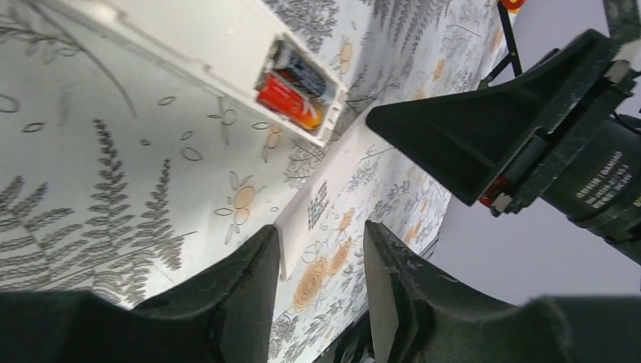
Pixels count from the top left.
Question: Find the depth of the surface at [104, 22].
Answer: 3.0 in, roughly.

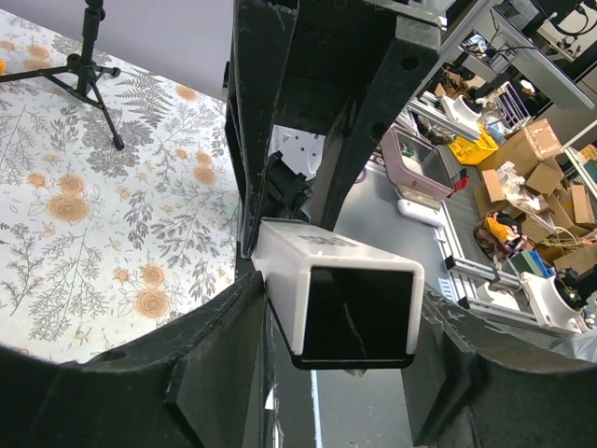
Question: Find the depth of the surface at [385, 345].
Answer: 3.5 in, roughly.

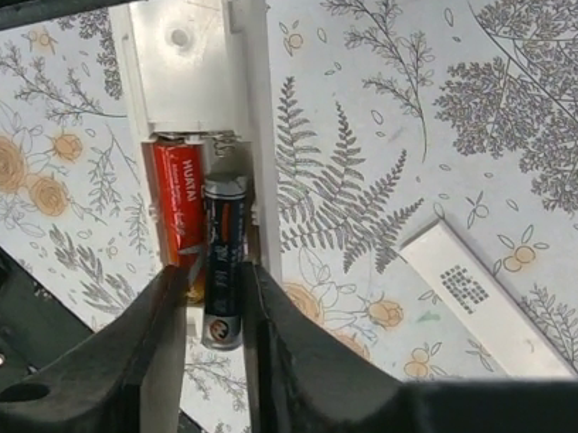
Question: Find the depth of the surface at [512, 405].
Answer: 1.4 in, roughly.

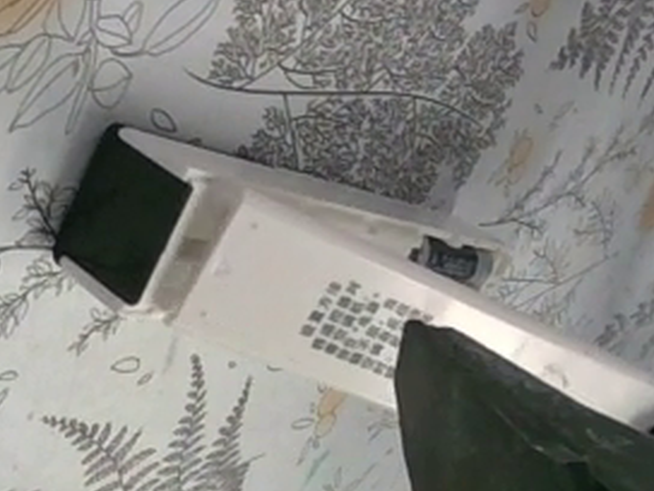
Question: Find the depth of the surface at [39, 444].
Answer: 8.5 in, roughly.

